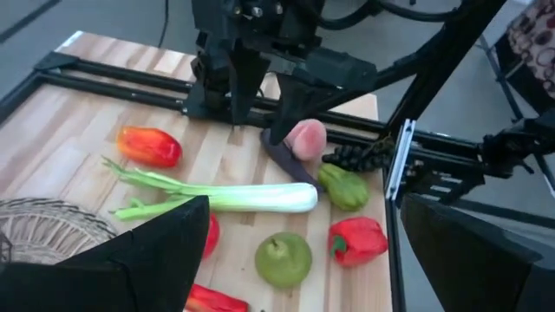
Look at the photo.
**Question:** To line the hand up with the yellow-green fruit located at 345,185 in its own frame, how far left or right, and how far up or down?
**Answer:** 99 mm right; 150 mm down

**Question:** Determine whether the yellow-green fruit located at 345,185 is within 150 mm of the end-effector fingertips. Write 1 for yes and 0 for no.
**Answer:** 0

